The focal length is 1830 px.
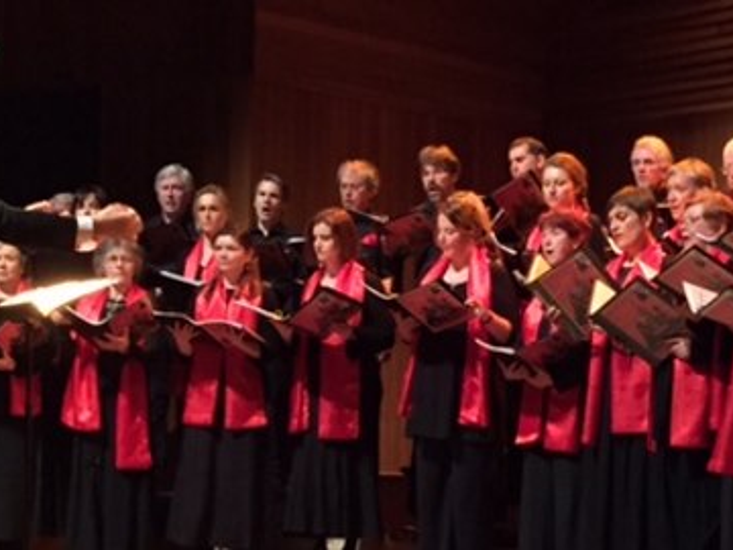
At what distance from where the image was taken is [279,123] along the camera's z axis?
853cm

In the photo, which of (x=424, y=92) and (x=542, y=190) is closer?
(x=542, y=190)

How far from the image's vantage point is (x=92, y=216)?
456 cm

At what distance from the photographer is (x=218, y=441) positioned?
615cm

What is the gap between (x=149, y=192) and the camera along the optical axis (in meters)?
8.77

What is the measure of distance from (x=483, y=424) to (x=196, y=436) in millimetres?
1069

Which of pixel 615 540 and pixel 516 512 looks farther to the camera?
pixel 516 512

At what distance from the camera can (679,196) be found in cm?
573

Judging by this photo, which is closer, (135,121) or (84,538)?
(84,538)

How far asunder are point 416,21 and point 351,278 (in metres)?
3.36

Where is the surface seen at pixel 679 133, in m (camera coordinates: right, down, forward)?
(1.51, -0.68, 8.78)

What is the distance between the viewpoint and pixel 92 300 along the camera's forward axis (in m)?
6.32

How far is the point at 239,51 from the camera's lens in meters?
8.47

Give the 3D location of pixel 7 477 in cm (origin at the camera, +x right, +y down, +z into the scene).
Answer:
(-125, 70, 640)

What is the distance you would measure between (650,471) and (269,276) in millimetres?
1859

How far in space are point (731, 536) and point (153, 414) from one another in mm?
2414

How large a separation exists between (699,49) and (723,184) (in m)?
0.78

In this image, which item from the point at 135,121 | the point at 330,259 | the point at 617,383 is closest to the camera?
the point at 617,383

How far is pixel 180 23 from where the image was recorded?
8675mm

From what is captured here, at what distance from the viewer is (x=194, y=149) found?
8618mm

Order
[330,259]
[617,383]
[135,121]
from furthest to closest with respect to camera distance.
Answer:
[135,121], [330,259], [617,383]

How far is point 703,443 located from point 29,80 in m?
5.09

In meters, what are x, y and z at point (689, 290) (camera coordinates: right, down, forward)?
(0.81, 0.04, 4.58)
